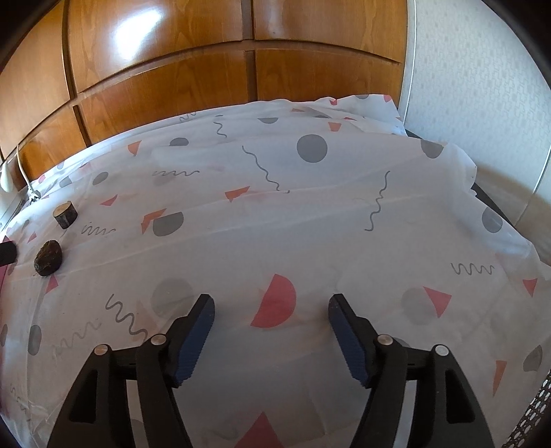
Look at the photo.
How do pixel (210, 198) and pixel (328, 235) compare, which is closer to the camera?
Answer: Pixel (328, 235)
What is the depth value of pixel (346, 208)?
Answer: Roughly 175mm
How far does pixel (370, 111) lie from the point of view of this shot?
Answer: Roughly 307mm
How far is pixel (359, 124) from me, looking through this camera?
Answer: Roughly 294mm
How far is pixel (339, 178) from where the picture was taken?
Answer: Roughly 199mm
Depth estimate for pixel (331, 154), please.
Answer: Roughly 195mm
What is the direct line distance between pixel (346, 208) and pixel (328, 235)?
Answer: Roughly 38mm
